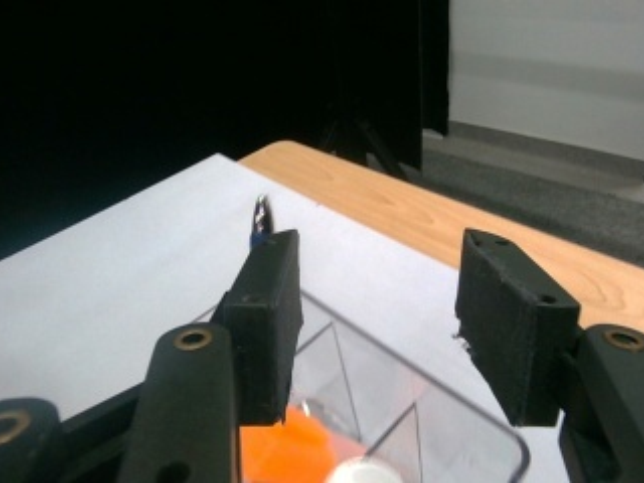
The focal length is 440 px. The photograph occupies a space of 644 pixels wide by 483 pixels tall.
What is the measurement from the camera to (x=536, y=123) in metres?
1.53

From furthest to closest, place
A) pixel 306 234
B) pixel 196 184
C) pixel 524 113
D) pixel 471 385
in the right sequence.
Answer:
pixel 524 113 → pixel 196 184 → pixel 306 234 → pixel 471 385

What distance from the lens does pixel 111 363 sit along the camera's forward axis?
313mm

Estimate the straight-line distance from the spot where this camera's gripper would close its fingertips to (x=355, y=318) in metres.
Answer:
0.20

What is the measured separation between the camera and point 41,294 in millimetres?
391

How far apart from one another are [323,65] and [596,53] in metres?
0.83

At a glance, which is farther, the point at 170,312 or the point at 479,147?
the point at 479,147

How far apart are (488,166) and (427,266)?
4.672 ft

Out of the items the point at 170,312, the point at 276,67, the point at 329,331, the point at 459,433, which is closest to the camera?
the point at 459,433

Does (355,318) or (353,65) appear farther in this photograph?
(353,65)

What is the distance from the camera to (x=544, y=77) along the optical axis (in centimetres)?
142.5

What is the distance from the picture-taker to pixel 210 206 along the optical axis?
0.46 meters

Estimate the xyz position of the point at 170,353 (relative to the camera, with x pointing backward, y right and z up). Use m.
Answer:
(-0.065, -0.022, -0.016)

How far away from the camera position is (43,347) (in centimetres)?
33.9

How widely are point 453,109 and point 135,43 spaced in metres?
1.24

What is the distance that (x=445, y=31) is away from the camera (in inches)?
62.90

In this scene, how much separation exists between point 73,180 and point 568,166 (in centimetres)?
152.1

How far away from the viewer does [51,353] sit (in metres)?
0.33

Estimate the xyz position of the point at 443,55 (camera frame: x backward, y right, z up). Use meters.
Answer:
(-1.650, 0.467, 0.713)

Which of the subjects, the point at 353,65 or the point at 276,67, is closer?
the point at 276,67

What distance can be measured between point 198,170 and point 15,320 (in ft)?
0.80

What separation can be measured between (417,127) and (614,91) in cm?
62.5

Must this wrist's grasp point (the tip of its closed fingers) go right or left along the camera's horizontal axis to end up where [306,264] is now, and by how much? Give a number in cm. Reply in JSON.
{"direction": "left", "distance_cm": 2.6}

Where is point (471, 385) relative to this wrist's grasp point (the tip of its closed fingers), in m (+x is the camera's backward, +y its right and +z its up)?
(-0.137, 0.073, -0.077)

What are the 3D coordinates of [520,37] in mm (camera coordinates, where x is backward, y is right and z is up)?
(-1417, 660, 680)

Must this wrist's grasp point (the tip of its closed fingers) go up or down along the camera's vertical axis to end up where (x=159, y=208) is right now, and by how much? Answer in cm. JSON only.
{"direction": "up", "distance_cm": 4.2}

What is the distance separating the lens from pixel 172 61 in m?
1.04
